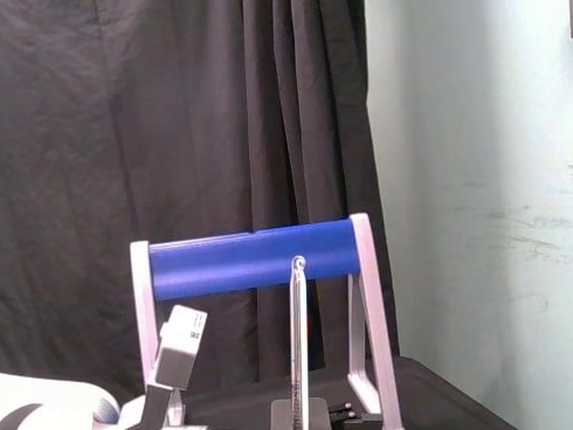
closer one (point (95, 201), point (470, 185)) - point (470, 185)
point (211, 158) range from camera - 119.9 cm
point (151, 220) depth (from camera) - 123.3 cm
